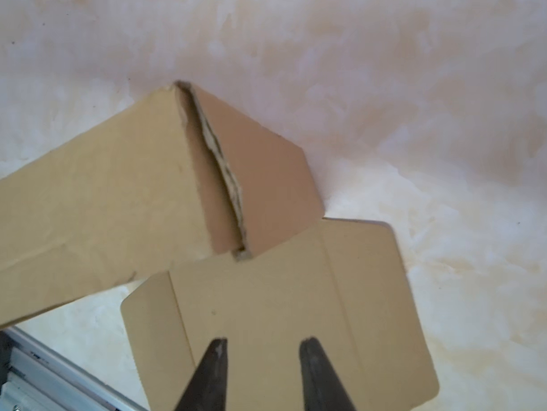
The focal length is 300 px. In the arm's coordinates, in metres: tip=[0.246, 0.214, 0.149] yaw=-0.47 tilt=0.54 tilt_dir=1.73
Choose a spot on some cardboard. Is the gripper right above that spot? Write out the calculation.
Cardboard: at (179, 184)
Going straight down, the gripper lands at: (321, 247)
Error right in the image ≈ -0.017 m
Error up in the image ≈ 0.051 m
Image right, in the arm's axes = (cos(yaw), sin(yaw)) = (cos(-0.47), sin(-0.47)) = (0.892, -0.453)
Image up, in the arm's axes = (-sin(yaw), cos(yaw)) = (0.453, 0.892)
Move = error right * image right + error up * image up = -0.017 * (0.892, -0.453) + 0.051 * (0.453, 0.892) = (0.008, 0.053) m
Goal = tip + move = (0.246, 0.214) + (0.008, 0.053) = (0.254, 0.267) m
Distance to move = sqrt(0.008^2 + 0.053^2) = 0.054 m
Lined up (within 0.02 m)? 0.054 >= 0.02, so no
